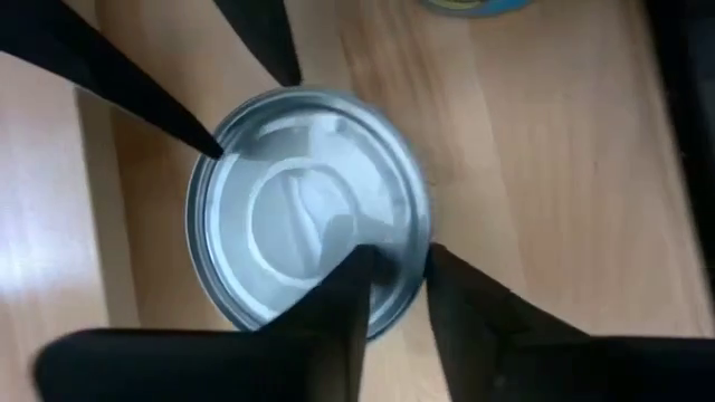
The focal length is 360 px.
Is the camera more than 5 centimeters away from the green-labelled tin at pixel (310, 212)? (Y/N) Y.
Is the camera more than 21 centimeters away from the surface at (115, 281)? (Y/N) N.
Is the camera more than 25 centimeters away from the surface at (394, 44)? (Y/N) N.
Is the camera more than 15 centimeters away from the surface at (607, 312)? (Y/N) N.
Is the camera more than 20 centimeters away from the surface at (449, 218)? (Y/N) N.
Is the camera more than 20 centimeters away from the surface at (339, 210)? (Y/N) N.
